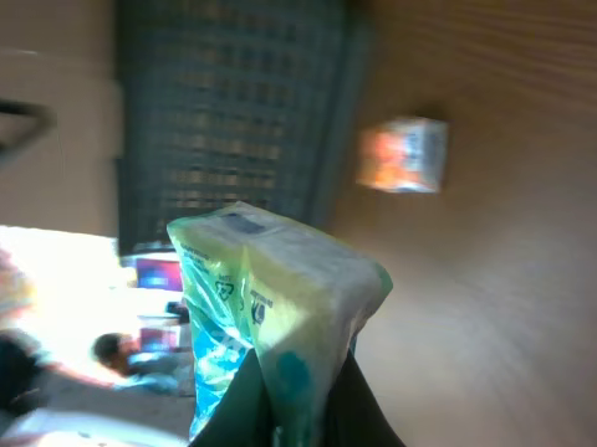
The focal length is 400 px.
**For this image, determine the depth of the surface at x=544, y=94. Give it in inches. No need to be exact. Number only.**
9

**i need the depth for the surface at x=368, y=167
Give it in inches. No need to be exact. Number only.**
18

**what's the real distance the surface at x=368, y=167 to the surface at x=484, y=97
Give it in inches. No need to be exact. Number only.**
7

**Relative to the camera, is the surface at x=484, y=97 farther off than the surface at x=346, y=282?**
yes

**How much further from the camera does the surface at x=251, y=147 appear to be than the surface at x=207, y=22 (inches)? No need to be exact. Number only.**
3

